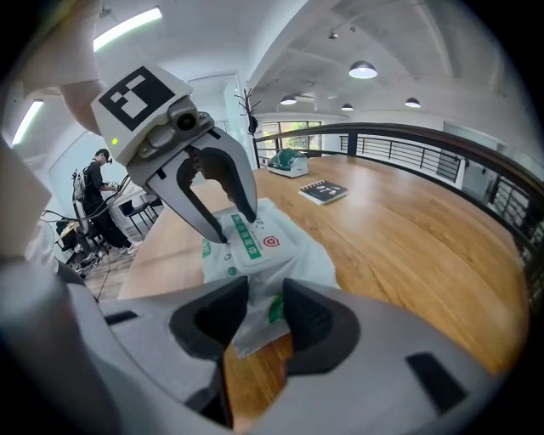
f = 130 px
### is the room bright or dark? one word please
bright

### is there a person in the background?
yes, on the left

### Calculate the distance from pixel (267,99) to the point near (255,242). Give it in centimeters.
About 546.9 cm, straight-line.

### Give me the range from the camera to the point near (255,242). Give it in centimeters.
About 13.8 cm from the camera.

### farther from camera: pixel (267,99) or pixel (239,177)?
Pixel (267,99) is more distant.

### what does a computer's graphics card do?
it renders images and video so they can be shown on a screen.

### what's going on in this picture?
a gripper's jaws are around a white plastic packet with green markings on a wooden table, with a second gripper reaching in and a person dressed in dark clothes in the background.

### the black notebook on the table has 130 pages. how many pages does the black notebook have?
130 pages

